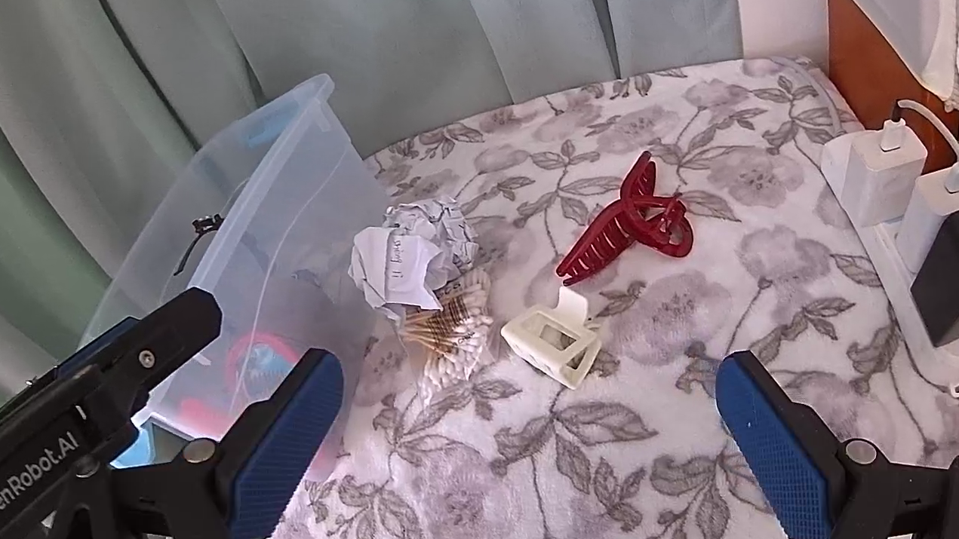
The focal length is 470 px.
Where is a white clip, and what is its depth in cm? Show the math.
Pixel: (556, 341)
Edge pixels: (534, 366), (581, 295)
Apparent size = √((581 − 534)² + (366 − 295)²) = 85 px
Physical size ≈ 5.1 cm
Distance = focal length × physical size ÷ apparent size = 470 × 5.1 ÷ 85 = 28.2 cm
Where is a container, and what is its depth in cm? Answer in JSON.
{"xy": [288, 185], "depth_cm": 28.6}
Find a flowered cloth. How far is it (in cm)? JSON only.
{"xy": [514, 522], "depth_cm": 21.5}
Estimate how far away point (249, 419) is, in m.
0.075
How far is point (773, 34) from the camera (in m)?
0.393
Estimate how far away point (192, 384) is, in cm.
18.7
